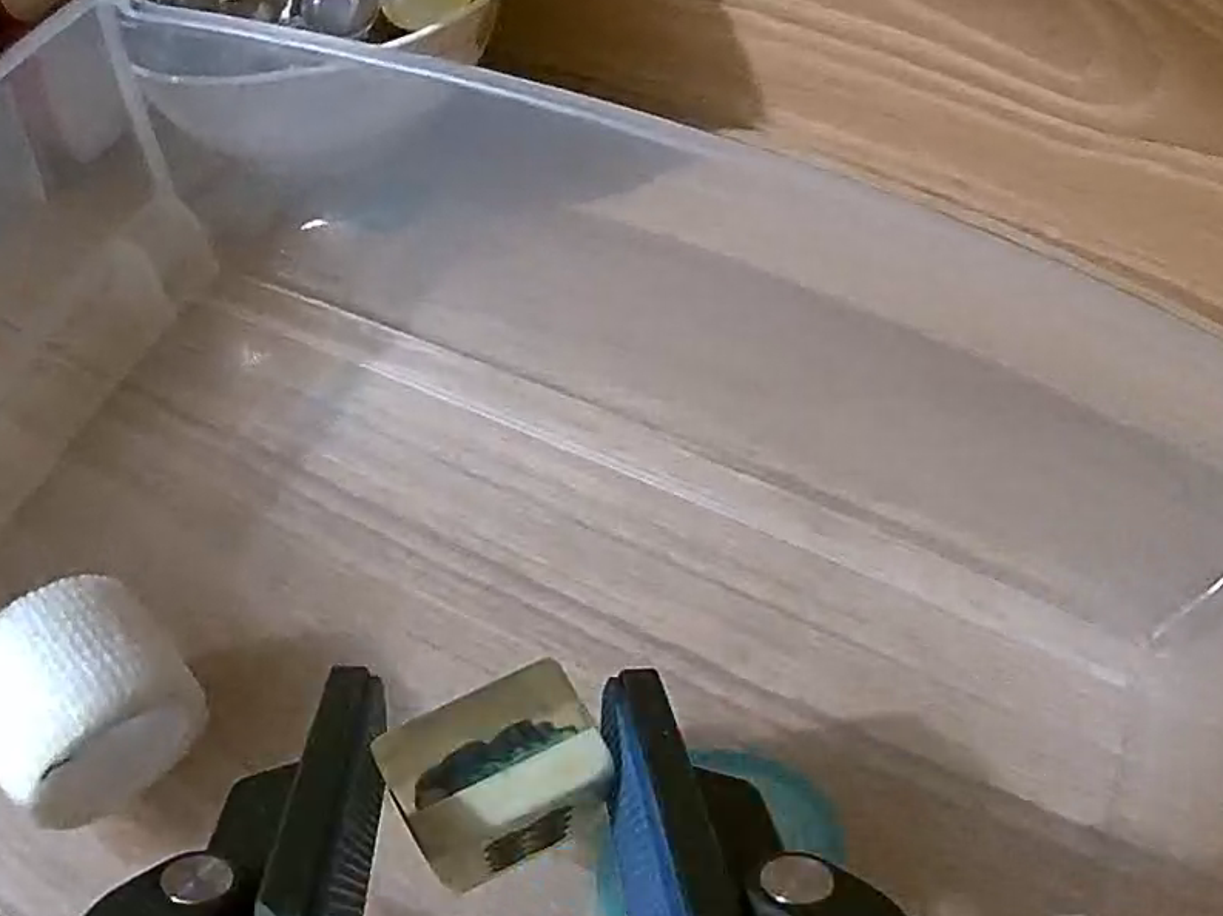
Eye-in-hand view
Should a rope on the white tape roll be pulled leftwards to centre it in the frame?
no
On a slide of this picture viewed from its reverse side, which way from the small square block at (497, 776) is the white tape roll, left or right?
right
